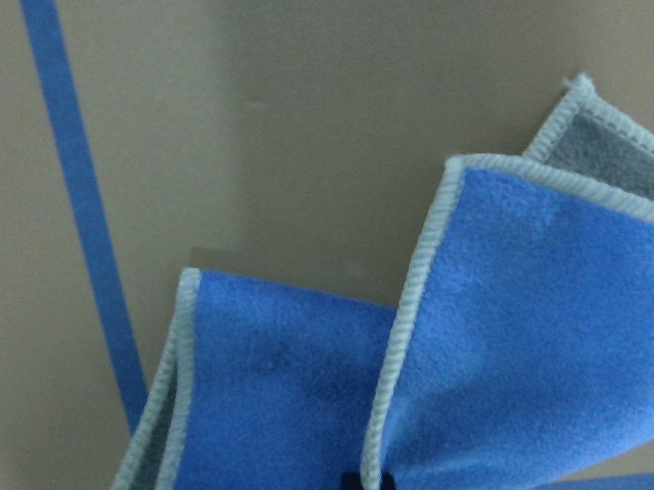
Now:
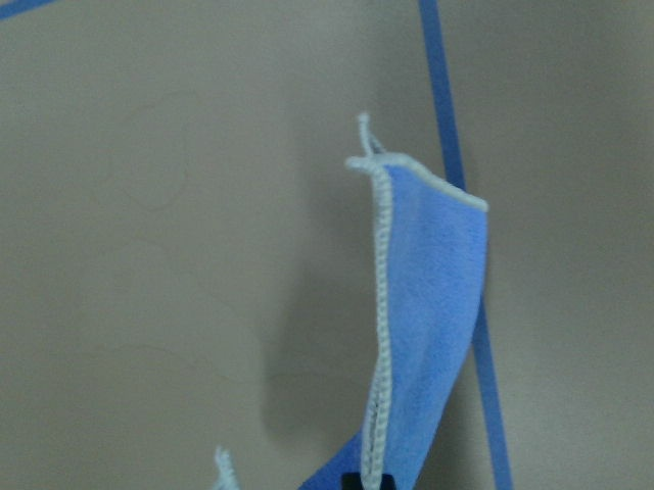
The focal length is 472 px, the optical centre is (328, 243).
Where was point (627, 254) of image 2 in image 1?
[331, 60]
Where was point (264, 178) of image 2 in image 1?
out of view
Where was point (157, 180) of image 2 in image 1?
out of view
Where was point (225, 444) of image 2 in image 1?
out of view
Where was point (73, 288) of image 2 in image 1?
out of view
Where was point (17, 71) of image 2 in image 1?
out of view
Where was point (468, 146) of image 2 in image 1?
out of view
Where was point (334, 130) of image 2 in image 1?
out of view
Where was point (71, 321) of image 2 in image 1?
out of view
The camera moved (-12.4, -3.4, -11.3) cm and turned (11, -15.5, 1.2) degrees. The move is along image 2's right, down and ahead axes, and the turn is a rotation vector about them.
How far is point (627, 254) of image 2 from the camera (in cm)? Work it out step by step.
In image 1: (331, 60)
Lens distortion: small
Corrected for the turn = (331, 60) rotated by (-11, 15.5, -1.2) degrees = (456, 153)
Shift in x = 456 - 627 = -171 px
Pixels from centre = 456 - 328 = 128 px
Depth = (focal length * move right - pixels from centre * move ahead) / shift = (472 * (-12.4) - 128 * (-11.3)) / (-171) = (-5852.8 - (-1446.4)) / (-171) = -4406.4 / (-171) = 25.8 cm
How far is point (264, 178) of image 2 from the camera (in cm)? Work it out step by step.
In image 1: out of view, so can't triangulate
Depth ≈ 30.6 cm
